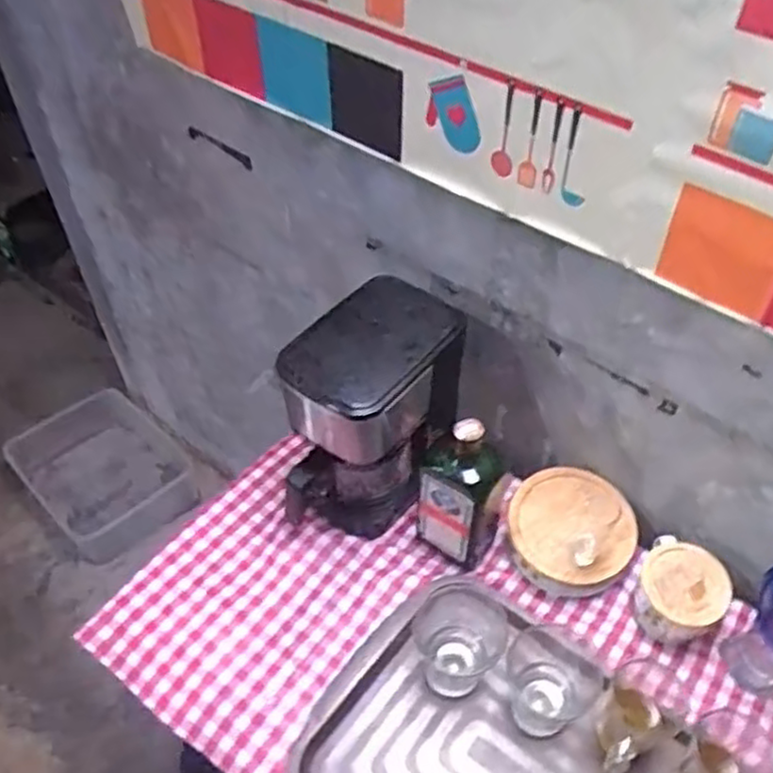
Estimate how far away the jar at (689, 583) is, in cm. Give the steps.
Endpoints: (671, 535), (671, 644)
Real span ~ 12.7 cm
Span in pixels = 644 - 535 = 109 px
Focal length ~ 730 px
Depth = focal length * real span / span in pixels = 730 * 12.7 / 109 = 85.1 cm
